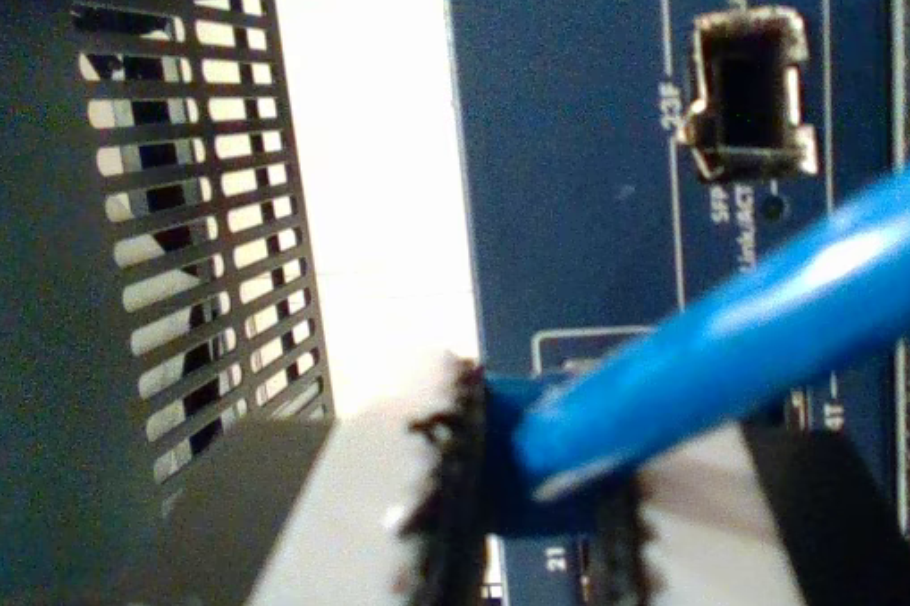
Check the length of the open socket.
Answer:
Roughly 1.8 centimetres.
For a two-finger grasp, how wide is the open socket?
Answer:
Roughly 1.1 centimetres.
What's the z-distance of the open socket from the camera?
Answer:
Roughly 11.4 centimetres.
